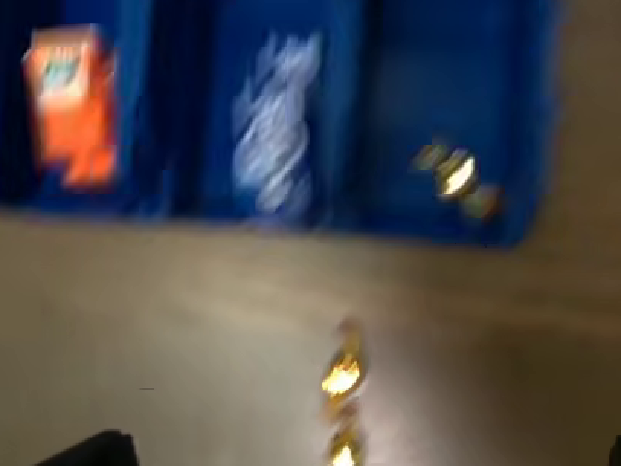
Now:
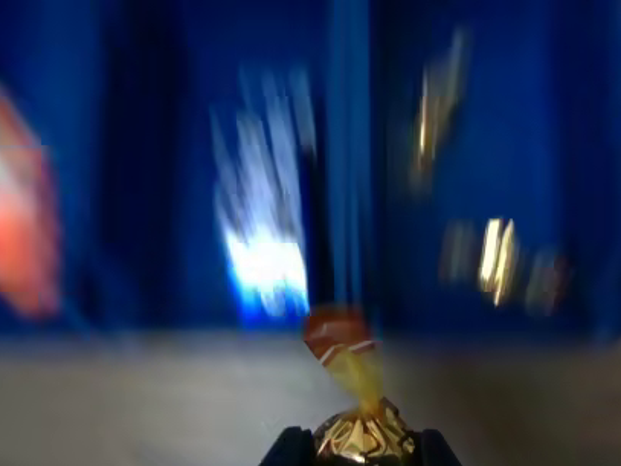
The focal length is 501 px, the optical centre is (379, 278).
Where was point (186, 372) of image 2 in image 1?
[204, 250]
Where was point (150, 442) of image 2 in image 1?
[175, 301]
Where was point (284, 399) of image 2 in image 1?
[280, 276]
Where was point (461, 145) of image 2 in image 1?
[434, 83]
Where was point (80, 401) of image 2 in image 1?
[120, 267]
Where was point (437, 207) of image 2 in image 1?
[409, 133]
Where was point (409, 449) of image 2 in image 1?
on the gripper
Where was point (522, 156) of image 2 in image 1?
[482, 96]
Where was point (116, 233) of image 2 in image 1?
[160, 132]
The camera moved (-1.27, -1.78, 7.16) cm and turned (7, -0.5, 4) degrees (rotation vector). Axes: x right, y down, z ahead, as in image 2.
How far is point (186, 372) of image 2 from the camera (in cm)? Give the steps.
In image 1: (204, 250)
Lens distortion: small
Corrected for the turn = (204, 250) rotated by (-7, 0.5, -4) degrees = (209, 323)
Parallax in y = 323 - 372 = -49 px
Pixels from centre = 323 - 278 = 45 px
Depth = (focal length * move down - pixels from centre * move ahead) / parallax = (501 * (-1.78) - 45 * 7.16) / (-49) = (-891.78 - 322.2) / (-49) = -1213.98 / (-49) = 24.8 cm
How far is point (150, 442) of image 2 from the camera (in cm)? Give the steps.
In image 1: (175, 301)
Lens distortion: small
Corrected for the turn = (175, 301) rotated by (-7, 0.5, -4) degrees = (181, 377)
Parallax in y = 377 - 442 = -65 px
Pixels from centre = 377 - 278 = 99 px
Depth = (focal length * move down - pixels from centre * move ahead) / parallax = (501 * (-1.78) - 99 * 7.16) / (-65) = (-891.78 - 708.84) / (-65) = -1600.62 / (-65) = 24.6 cm
